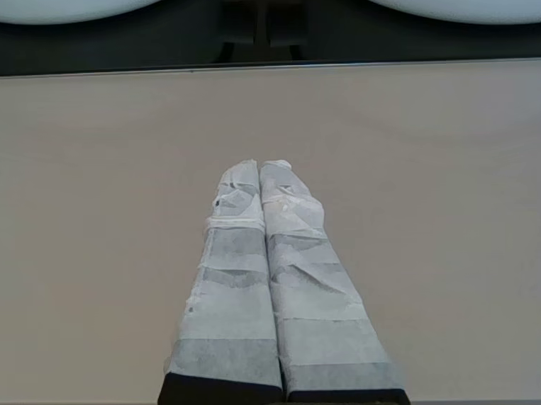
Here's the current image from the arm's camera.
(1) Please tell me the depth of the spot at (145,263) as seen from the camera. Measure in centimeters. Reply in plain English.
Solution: It's about 26.4 centimeters away.
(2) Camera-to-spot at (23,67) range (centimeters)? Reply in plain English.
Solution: 38.0 centimeters.
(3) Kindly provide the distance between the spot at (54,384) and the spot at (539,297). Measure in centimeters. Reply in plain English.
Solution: I get 25.7 centimeters.
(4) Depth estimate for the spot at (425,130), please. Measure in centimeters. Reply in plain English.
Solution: Estimated at 34.6 centimeters.
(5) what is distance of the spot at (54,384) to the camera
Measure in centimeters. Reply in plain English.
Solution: Roughly 21.6 centimeters.
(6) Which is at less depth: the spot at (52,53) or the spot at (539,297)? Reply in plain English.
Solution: Pretty sure it's the spot at (539,297).
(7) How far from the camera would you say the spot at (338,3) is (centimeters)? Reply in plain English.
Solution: About 46.2 centimeters from the camera.
